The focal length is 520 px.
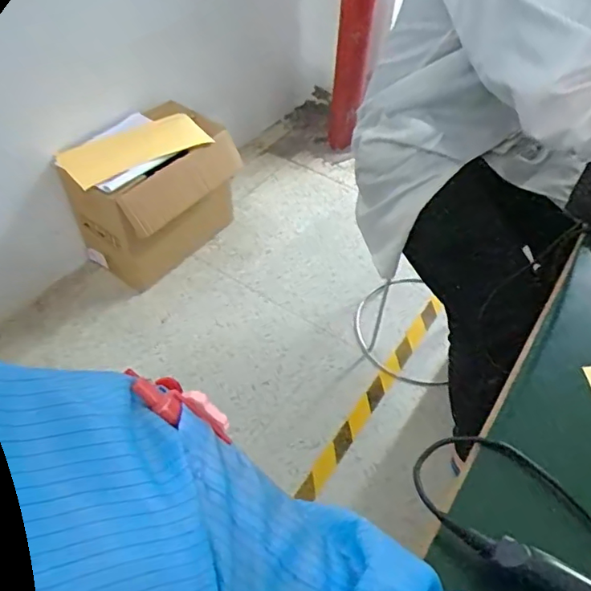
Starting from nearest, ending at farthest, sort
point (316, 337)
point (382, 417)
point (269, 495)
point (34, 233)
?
point (269, 495)
point (382, 417)
point (316, 337)
point (34, 233)

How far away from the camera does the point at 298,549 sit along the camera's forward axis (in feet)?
0.803

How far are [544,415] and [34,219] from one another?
156.7 centimetres

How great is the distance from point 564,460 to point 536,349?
11.9cm

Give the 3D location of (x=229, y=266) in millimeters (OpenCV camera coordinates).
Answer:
(-206, -91, 1614)

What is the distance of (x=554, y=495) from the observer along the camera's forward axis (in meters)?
0.434

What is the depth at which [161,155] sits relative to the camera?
4.540ft

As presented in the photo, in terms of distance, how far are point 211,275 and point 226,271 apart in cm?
5.0

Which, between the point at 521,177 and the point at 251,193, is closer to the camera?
the point at 521,177

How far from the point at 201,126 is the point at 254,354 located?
678 mm

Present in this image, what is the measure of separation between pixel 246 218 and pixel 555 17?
119.3 centimetres

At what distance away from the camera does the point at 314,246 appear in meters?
1.686

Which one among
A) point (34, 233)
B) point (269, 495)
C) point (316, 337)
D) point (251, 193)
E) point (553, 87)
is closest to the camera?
point (269, 495)

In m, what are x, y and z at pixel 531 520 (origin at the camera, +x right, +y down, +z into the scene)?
(0.192, 0.183, 0.423)

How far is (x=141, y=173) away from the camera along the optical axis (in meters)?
1.300

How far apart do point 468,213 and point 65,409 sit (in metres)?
0.871

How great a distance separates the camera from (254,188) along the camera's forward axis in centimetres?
187.2

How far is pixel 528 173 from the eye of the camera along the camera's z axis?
38.12 inches

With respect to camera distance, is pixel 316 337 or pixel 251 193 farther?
pixel 251 193

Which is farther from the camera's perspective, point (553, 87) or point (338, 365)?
point (338, 365)

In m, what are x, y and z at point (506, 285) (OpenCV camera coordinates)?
(0.400, -0.019, 0.986)

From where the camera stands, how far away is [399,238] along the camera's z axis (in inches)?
39.61

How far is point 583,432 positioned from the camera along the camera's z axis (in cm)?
47.8
